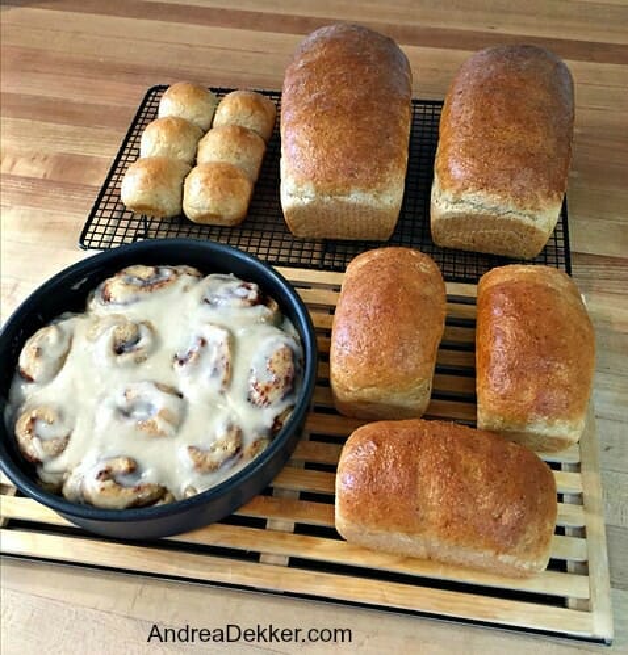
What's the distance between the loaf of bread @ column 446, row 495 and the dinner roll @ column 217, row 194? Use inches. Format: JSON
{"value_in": 15.9}
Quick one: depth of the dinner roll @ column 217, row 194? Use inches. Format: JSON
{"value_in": 41.0}
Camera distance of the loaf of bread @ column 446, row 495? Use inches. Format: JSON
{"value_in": 31.4}
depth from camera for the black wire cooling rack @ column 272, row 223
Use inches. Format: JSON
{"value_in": 42.9}
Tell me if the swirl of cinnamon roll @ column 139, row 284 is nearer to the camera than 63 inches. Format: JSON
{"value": true}
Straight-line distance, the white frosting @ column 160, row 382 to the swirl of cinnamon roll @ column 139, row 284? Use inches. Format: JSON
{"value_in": 4.1}
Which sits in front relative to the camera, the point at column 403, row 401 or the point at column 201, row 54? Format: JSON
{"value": "point at column 403, row 401"}
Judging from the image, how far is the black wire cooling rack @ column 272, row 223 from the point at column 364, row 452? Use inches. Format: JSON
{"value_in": 13.6}
